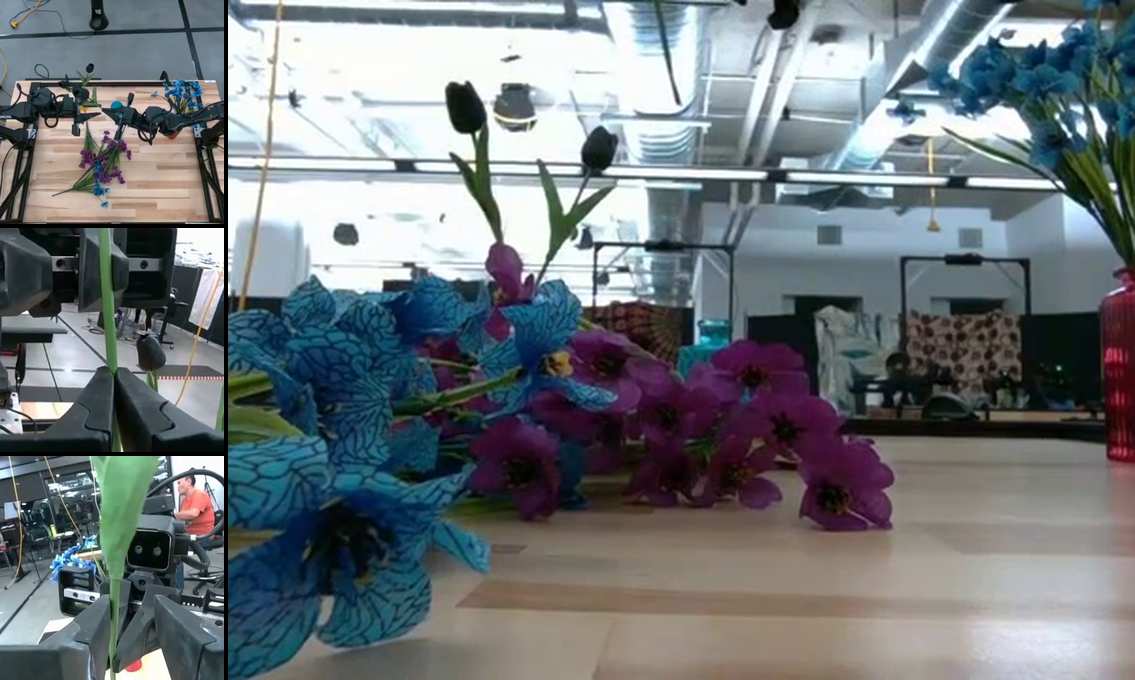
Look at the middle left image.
Q: Who's closer to the camera, the surface at (x=141, y=424) or the surface at (x=145, y=232)?
A: The surface at (x=141, y=424) is in front.
Q: How far is the surface at (x=145, y=232) located from the surface at (x=28, y=342)? A rough figure will do.
A: 76 cm or so.
Q: Find the depth of the surface at (x=86, y=397). A rough figure will do.
A: Depth: 8 cm.
Q: Going by depth from the camera, is the surface at (x=174, y=425) the nearer one relative to the surface at (x=28, y=342)?
A: Yep
Q: Tell me how far it is between the surface at (x=163, y=247) and the surface at (x=141, y=424). A rough figure will do.
A: 15 cm or so.
Q: What's the range from the camera to the surface at (x=137, y=387)? A rough figure will do.
A: Approximately 8 cm.
